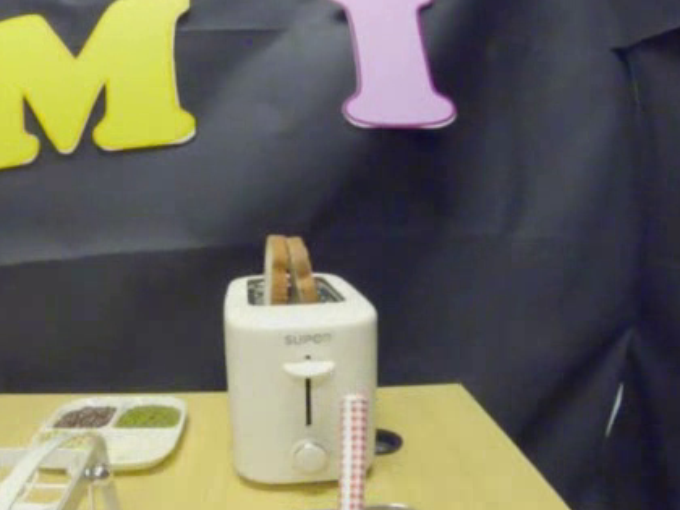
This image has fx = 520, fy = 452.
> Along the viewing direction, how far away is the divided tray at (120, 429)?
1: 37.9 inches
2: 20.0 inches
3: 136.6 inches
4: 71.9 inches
2: 20.0 inches
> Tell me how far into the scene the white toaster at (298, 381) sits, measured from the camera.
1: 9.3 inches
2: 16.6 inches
2: 16.6 inches
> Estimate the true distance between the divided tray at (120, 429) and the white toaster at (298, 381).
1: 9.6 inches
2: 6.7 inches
1: 9.6 inches
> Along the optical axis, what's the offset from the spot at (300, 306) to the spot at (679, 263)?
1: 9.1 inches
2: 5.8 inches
1: 9.1 inches
